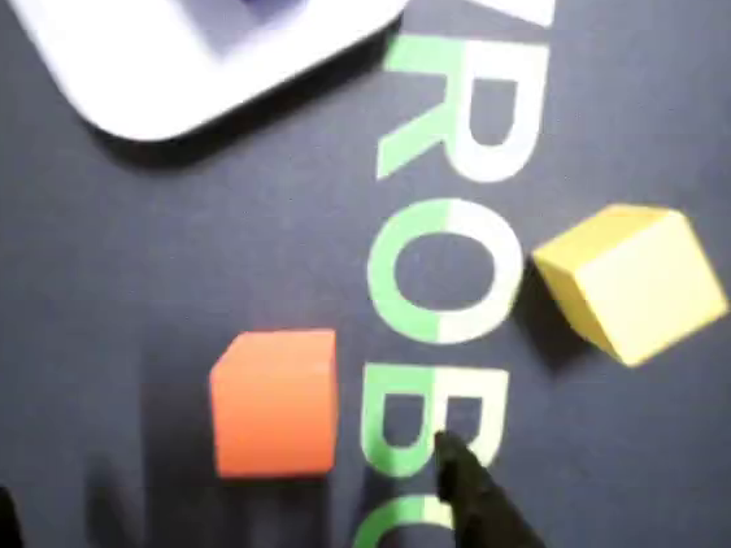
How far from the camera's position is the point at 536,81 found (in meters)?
0.113

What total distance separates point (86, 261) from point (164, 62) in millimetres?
54

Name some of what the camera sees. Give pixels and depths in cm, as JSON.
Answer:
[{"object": "yellow block", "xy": [631, 282], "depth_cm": 9.5}, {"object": "orange block", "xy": [275, 401], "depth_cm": 9.5}]

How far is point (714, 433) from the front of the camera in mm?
137

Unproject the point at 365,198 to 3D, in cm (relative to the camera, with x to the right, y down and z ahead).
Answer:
(0.0, -2.0, 11.7)

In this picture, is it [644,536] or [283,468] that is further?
[644,536]

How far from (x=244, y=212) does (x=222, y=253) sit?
0.040ft

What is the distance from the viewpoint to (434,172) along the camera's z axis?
0.117 m

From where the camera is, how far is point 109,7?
0.357 ft

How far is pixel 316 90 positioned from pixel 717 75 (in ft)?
0.344

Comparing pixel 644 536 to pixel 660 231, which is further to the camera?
pixel 644 536

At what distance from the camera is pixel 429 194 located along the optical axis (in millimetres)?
118

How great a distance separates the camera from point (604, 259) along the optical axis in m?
0.095

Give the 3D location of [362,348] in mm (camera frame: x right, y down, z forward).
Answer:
(-1, 21, 125)

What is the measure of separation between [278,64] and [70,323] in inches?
3.38

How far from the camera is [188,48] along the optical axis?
0.367 ft

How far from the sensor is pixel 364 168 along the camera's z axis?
0.115 metres
